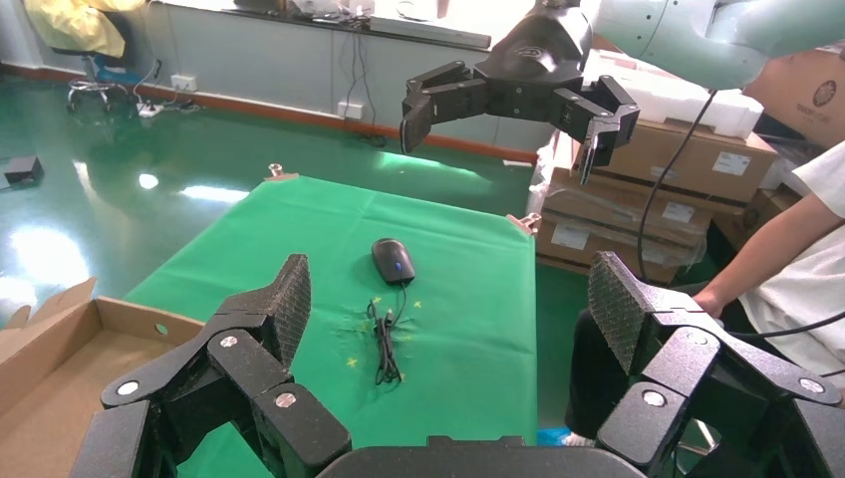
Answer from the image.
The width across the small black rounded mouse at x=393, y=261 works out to 0.06 metres.
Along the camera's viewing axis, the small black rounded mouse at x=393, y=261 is 0.72 metres out.
